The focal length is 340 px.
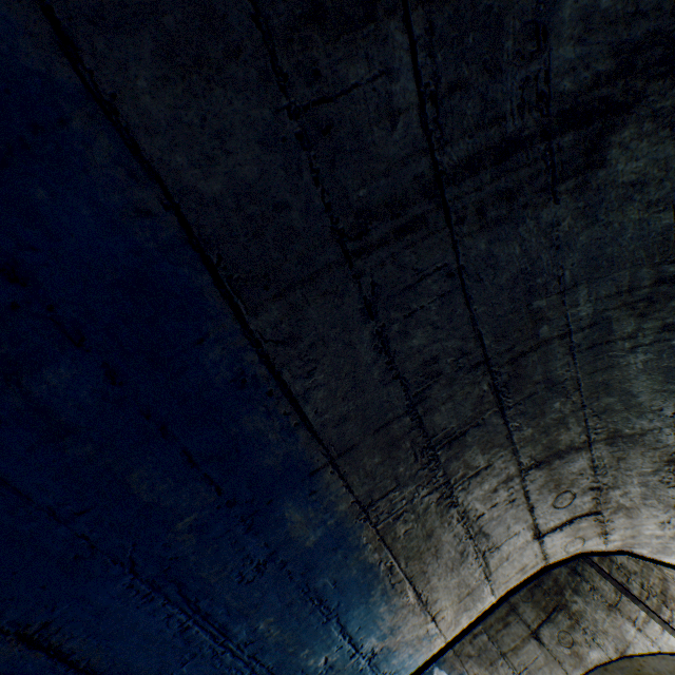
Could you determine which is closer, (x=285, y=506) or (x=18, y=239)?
(x=18, y=239)

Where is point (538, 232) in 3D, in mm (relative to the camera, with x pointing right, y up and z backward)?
(644, 336, -1081)

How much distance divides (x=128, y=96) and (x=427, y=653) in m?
2.41

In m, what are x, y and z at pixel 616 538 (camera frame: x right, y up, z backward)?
(1.47, -1.06, -1.78)

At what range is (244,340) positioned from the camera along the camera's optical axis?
2.99ft

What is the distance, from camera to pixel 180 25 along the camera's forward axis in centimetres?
63

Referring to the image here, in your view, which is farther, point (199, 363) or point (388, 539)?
point (388, 539)

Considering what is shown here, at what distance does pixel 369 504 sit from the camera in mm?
1262

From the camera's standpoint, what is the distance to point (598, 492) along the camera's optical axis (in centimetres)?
162

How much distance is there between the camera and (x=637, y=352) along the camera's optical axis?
4.12ft

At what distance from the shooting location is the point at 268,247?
86 cm

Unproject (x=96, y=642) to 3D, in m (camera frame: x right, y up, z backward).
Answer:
(-0.73, -0.92, -1.02)

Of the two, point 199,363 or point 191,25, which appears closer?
point 191,25

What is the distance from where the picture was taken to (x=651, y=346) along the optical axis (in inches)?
48.6

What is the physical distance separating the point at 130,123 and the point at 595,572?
4111 mm

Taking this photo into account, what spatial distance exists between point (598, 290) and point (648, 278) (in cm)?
14

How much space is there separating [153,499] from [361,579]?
2.94 feet

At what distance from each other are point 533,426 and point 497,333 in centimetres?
50

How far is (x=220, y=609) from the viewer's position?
1148mm

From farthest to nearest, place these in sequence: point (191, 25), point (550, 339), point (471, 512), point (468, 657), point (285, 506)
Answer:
point (468, 657)
point (471, 512)
point (550, 339)
point (285, 506)
point (191, 25)

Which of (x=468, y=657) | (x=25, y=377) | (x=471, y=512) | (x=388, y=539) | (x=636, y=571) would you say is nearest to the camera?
(x=25, y=377)

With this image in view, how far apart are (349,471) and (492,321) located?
0.73 metres

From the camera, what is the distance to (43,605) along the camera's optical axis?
93cm
